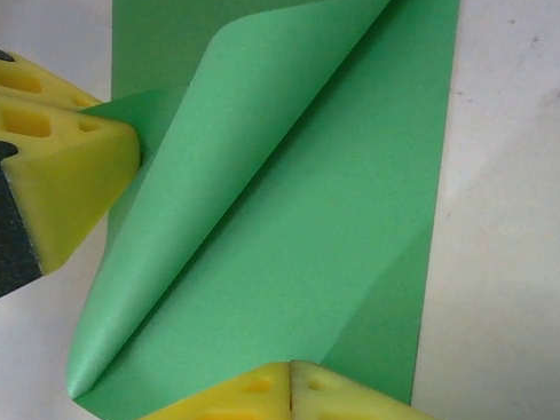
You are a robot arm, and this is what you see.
Depth to the spot at (152, 338), please. Round it. -> 12 cm
What is the direct line distance between the spot at (439, 0) and the spot at (60, 261)? Round it. -> 10 cm
Depth estimate for the spot at (108, 238), please. Round it. -> 14 cm
Of the two, the spot at (60, 261) and the spot at (439, 0), which one is farther back? -> the spot at (60, 261)
Which is farther away in this picture, the spot at (7, 275) or the spot at (376, 261)? -> the spot at (7, 275)
Along the viewing direction, how far away is the spot at (4, 149)? Round it. -> 9 cm
